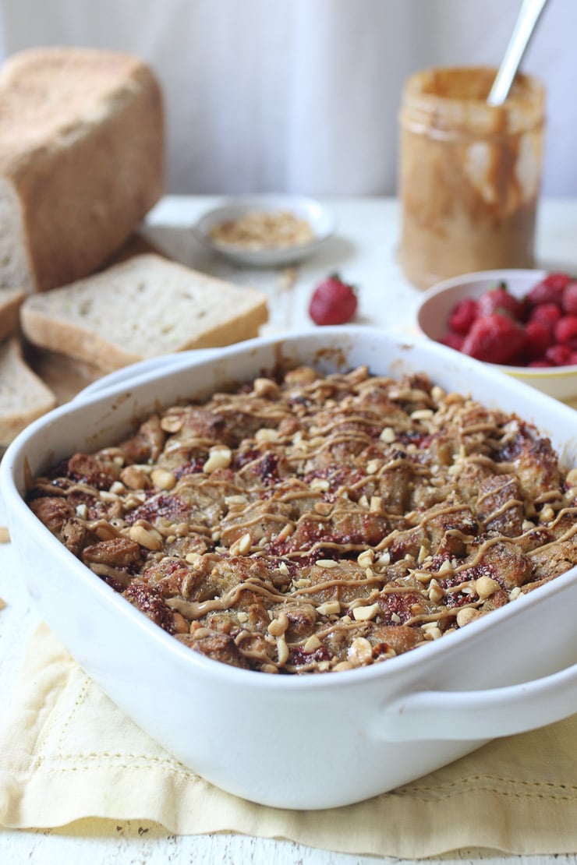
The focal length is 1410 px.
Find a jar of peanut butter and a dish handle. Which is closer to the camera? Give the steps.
Jar of peanut butter: at (468, 173), depth ≈ 85.4 cm
Dish handle: at (143, 369), depth ≈ 68.5 cm
Comparison: 68.5 < 85.4
Closer: dish handle
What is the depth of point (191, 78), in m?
1.120
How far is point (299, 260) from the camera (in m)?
0.958
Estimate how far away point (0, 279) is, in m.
0.898
